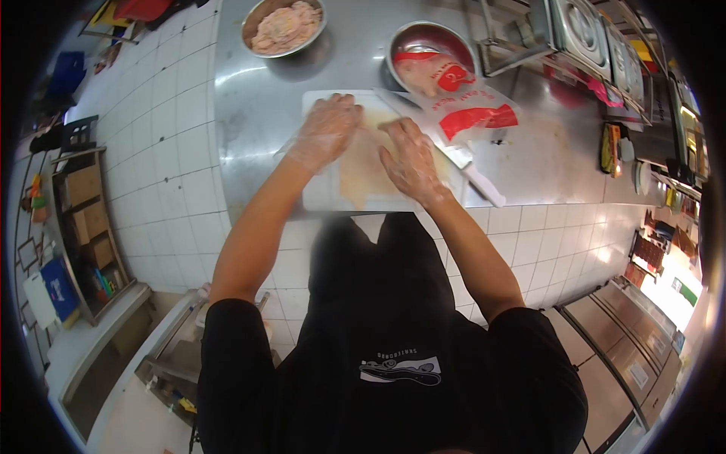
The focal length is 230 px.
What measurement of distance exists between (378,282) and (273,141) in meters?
0.801

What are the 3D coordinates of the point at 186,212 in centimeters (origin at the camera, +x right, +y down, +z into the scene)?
(-129.9, -14.7, 134.4)

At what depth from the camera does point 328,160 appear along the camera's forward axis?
1.133 feet

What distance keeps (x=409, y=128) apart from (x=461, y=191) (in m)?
0.199

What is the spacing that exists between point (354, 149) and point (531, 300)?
2227 millimetres

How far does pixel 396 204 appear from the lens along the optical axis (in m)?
0.470

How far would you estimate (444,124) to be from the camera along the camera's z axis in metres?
0.279

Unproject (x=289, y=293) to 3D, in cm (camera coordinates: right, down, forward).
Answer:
(-54.1, 45.4, 162.2)

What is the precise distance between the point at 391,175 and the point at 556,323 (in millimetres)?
2796

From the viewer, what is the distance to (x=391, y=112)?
41.1 cm

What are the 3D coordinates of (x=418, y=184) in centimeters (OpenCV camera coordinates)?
(8.6, -7.3, 34.9)

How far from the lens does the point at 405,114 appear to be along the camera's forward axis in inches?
16.14

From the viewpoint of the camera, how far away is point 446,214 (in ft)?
1.144

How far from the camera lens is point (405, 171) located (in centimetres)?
35.1

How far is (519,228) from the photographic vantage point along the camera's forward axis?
1481mm

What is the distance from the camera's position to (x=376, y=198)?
0.463 m
